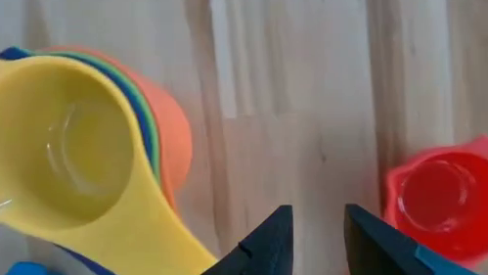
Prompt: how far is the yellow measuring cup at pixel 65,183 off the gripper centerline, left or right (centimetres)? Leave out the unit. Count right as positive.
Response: -12

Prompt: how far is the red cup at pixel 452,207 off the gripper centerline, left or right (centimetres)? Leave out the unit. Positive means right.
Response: 8

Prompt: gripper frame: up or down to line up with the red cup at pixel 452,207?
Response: down

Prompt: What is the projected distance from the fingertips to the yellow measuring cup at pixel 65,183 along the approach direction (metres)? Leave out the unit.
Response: 0.04

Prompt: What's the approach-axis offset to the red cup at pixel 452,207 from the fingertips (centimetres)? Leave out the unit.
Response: 5

